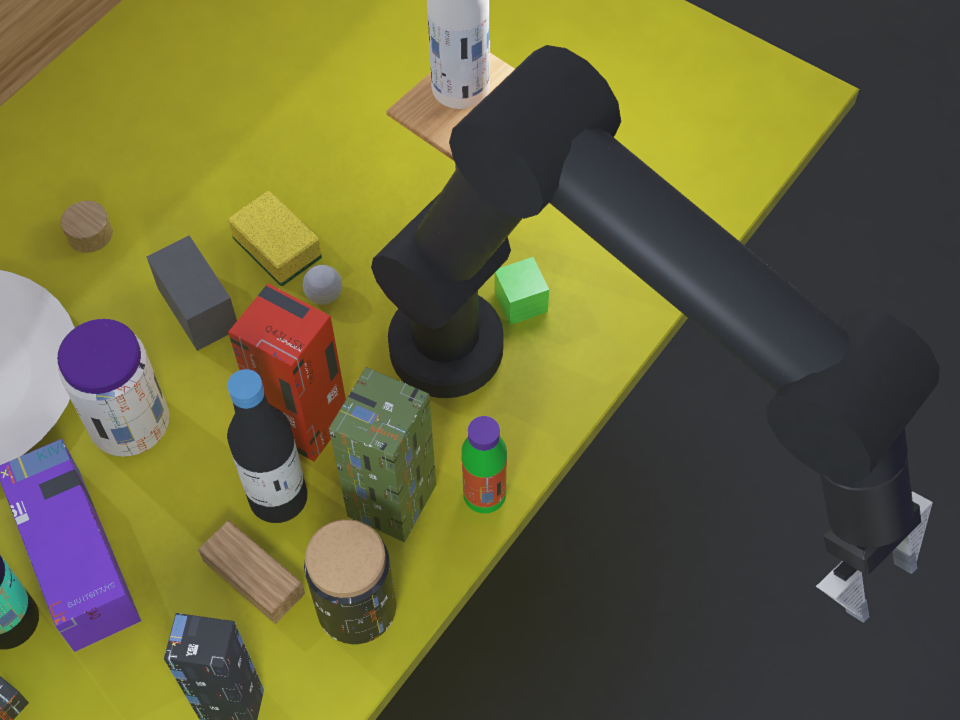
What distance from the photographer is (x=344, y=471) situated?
54.55 inches

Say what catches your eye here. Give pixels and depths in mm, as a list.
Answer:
- cylinder [86, 226]: 1630 mm
- block [192, 292]: 1546 mm

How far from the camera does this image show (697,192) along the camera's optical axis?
1683mm

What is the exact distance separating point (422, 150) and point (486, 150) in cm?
60.4

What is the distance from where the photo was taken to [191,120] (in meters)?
1.743

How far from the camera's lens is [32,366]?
1570mm

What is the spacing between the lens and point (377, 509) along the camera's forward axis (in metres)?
1.427

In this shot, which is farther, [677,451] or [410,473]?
[677,451]

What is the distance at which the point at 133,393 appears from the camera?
1427 mm

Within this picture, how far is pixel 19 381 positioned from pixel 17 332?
6.1 centimetres

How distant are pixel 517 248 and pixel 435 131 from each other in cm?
24.9

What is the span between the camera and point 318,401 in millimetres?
1446

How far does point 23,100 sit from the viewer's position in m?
1.761

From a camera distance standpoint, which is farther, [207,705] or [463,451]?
[463,451]

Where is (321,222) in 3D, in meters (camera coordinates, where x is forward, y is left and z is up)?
(1.667, 0.179, 0.155)

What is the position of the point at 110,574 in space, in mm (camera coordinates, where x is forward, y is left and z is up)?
(1377, 345, -200)

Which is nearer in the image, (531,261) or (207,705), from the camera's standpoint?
(207,705)

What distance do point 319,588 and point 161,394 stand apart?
31.0cm
